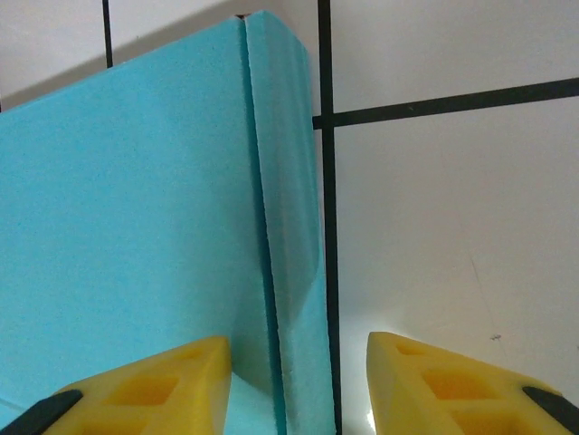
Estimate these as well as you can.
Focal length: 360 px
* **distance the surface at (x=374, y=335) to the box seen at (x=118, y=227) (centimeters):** 8.8
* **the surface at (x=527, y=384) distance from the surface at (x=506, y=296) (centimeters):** 2.9
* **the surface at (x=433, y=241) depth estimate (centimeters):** 9.5
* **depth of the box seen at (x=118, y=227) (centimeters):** 11.9
